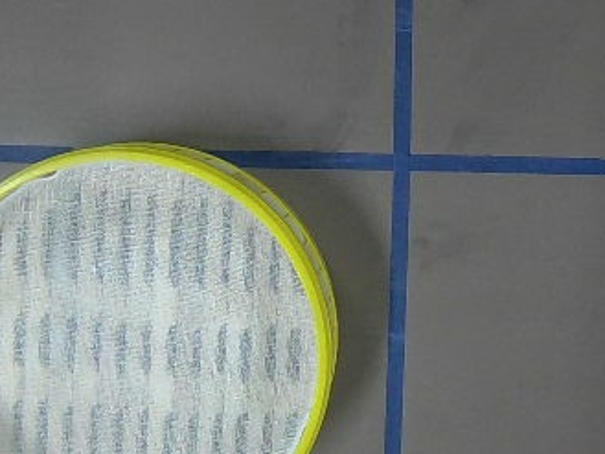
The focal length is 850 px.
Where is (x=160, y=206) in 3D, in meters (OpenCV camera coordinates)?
(-0.077, -0.012, 0.485)

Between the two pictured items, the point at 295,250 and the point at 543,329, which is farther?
the point at 543,329

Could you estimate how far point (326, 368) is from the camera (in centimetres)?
44.6

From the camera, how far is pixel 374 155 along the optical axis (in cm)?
49.4

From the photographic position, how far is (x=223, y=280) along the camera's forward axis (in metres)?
0.487

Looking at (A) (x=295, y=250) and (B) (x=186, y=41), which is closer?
(A) (x=295, y=250)

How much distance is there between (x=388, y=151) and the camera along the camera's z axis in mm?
493

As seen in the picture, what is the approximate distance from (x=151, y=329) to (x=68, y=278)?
0.054 metres

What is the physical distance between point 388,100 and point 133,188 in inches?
5.96

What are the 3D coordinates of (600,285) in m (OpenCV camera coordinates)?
(0.176, 0.036, 0.490)

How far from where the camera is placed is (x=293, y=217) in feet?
1.603

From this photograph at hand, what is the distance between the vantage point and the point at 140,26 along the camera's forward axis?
0.500 m

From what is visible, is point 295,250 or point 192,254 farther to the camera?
point 192,254

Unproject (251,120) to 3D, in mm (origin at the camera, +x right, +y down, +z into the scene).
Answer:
(-30, -62, 500)

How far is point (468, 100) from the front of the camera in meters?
0.484

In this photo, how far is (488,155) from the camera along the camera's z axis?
0.487 metres

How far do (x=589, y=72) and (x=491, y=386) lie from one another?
195 millimetres

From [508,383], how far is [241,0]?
27.4cm

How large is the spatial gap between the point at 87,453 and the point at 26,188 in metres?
0.153

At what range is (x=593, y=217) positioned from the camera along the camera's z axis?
485mm

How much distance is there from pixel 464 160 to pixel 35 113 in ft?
0.818
